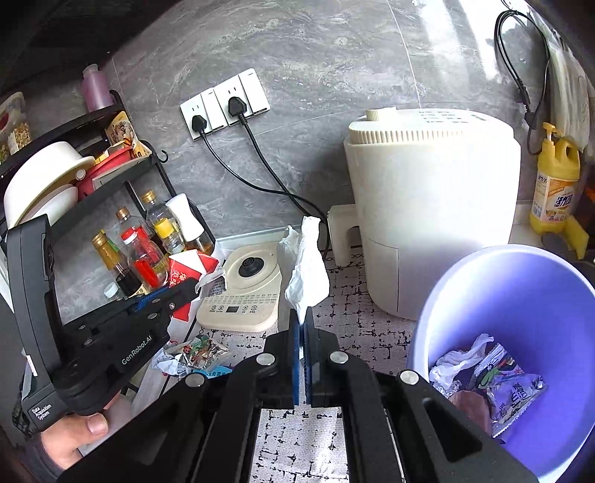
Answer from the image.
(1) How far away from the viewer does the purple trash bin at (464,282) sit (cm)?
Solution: Approx. 14.3 centimeters.
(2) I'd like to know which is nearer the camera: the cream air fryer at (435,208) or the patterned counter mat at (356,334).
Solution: The cream air fryer.
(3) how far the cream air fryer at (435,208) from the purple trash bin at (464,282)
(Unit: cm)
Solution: Approx. 7.0 centimeters.
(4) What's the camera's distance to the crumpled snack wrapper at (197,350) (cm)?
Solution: Approx. 32.7 centimeters.
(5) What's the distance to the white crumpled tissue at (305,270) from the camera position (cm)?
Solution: Approx. 12.6 centimeters.
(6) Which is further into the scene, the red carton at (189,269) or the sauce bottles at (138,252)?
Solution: The sauce bottles.
